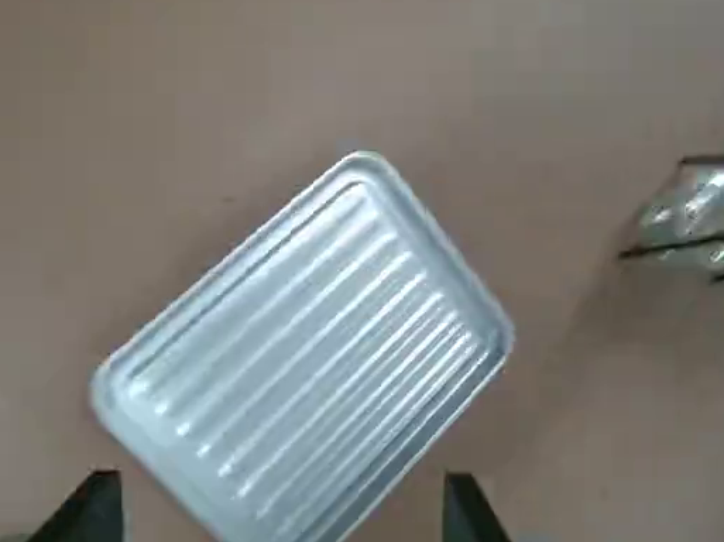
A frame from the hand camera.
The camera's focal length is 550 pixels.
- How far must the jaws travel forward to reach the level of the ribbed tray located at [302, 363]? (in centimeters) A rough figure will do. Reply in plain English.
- The remaining forward travel before the fingers are even with the ribbed tray located at [302, 363] is 23 centimeters.
